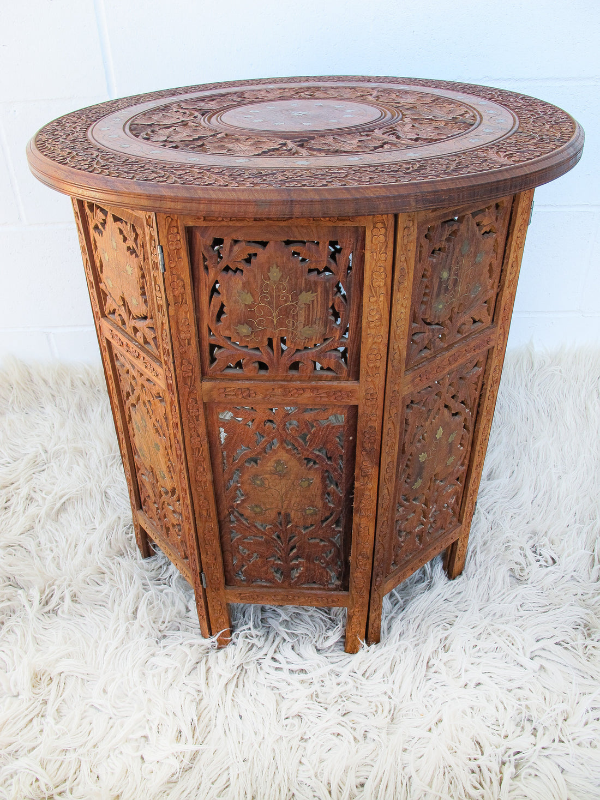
Not the length, the width: how wide is the carved wooden table? Round it. Tell me briefly. About 0.60 meters, judging by the image.
So how long's the carved side panel @ (435, 458)? Round it. Tell me briefly. Estimated 0.28 meters.
Give me the range from the camera to the carved side panel @ (435, 458). Round it. Answer in a sentence. Its depth is about 1.09 meters.
Figure out the length of the vertical carved strip @ (368, 420). Round it. Answer in a sentence. I'd say 0.48 meters.
How far into the scene is the vertical carved strip @ (368, 420), counting from the camera? Round it. Tell me briefly. Maybe 0.96 meters.
